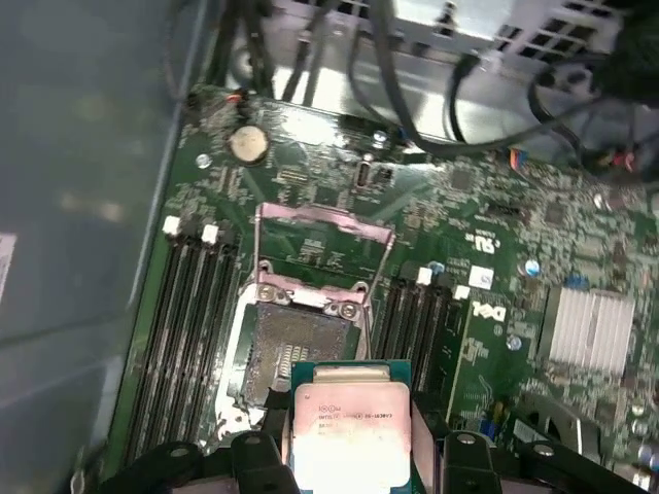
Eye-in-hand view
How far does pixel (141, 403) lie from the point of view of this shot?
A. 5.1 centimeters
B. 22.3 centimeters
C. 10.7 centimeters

B.

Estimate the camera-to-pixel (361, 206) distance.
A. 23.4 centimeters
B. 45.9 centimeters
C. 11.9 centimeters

A.

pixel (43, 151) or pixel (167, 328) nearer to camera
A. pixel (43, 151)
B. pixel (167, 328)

A.

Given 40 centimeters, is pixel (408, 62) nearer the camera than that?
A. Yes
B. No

A.

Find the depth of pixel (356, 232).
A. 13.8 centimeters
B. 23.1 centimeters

B.

